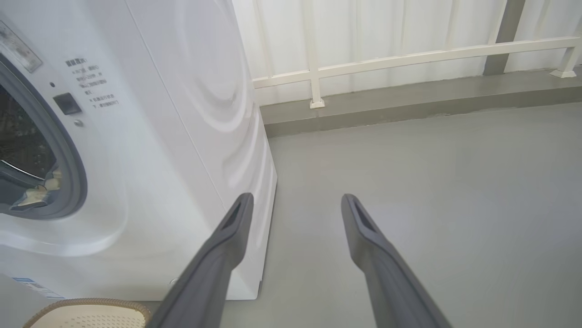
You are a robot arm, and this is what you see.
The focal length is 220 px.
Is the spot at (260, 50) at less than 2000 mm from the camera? Yes
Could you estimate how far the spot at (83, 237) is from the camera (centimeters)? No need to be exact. ~39 cm
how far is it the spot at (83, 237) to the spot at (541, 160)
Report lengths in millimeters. ~1203 mm
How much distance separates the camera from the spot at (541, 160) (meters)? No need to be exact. ~0.67 m
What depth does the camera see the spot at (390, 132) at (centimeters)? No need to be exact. ~97 cm
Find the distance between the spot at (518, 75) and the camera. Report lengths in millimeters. ~1036 mm
